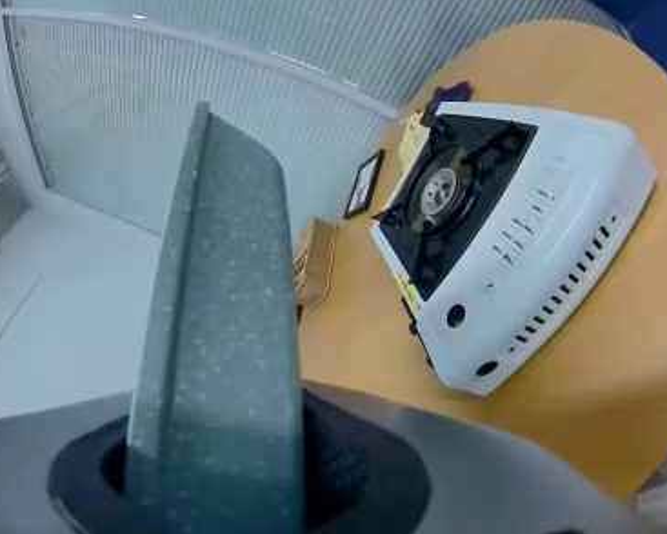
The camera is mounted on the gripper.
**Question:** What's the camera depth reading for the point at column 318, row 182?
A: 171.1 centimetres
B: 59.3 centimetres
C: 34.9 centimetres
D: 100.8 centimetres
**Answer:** D: 100.8 centimetres

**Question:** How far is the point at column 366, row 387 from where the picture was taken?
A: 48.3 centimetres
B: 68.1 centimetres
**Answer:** A: 48.3 centimetres

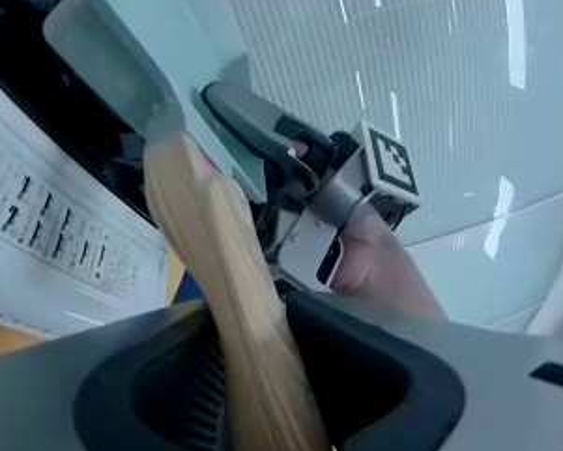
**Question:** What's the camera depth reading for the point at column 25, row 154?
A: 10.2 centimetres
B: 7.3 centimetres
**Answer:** A: 10.2 centimetres

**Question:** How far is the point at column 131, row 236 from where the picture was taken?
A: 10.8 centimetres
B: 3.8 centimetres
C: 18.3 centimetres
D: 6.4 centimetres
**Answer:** C: 18.3 centimetres

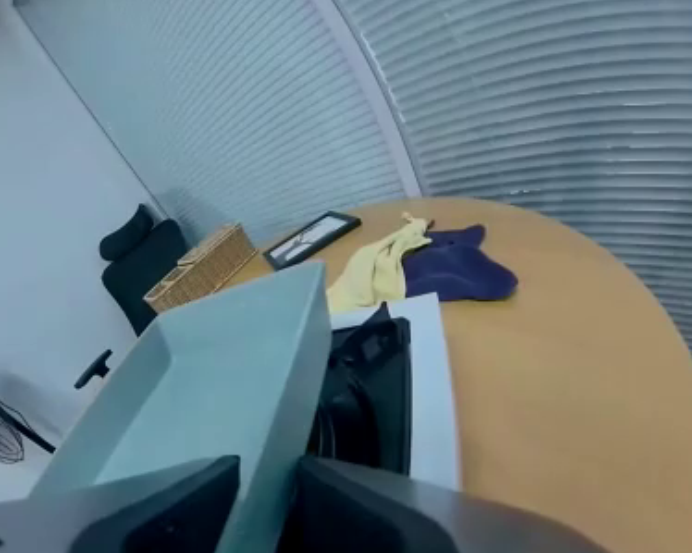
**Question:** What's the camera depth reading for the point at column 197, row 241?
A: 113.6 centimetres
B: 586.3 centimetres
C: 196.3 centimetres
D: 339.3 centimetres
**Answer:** A: 113.6 centimetres

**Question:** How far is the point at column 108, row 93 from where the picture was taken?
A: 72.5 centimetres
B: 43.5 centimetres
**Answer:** A: 72.5 centimetres

